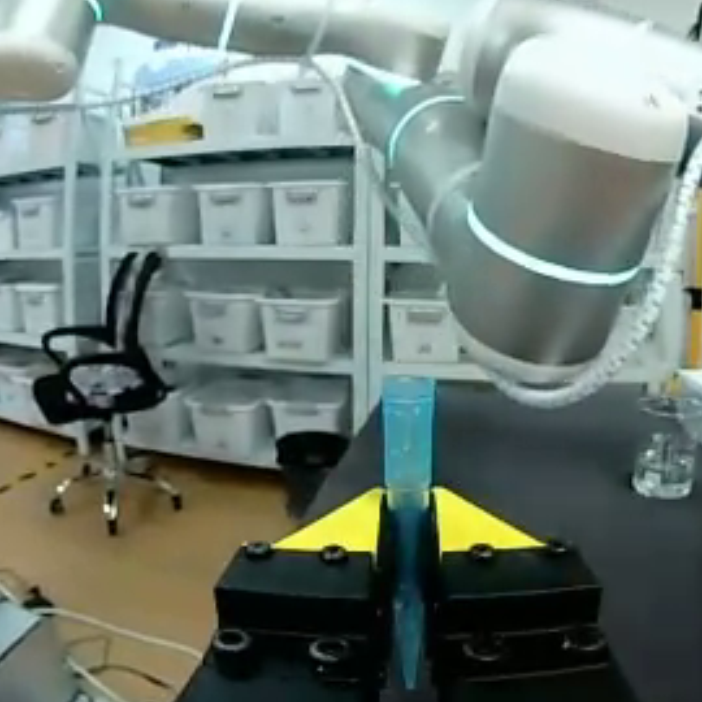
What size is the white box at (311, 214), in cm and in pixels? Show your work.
Real size ≈ 23.9 cm
Edges: (309, 180), (314, 245)
Size in the image = √((314 - 309)² + (245 - 180)²) = 65 px
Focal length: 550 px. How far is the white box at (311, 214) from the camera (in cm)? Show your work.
Depth = focal length × real size / size in the image = 550 × 23.9 / 65 = 202.2 cm
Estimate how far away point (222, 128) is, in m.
2.00
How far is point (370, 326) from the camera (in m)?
1.98
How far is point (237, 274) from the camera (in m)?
2.43
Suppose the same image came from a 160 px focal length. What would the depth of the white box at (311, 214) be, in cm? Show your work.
Depth = focal length × real size / size in the image = 160 × 23.9 / 65 = 58.8 cm
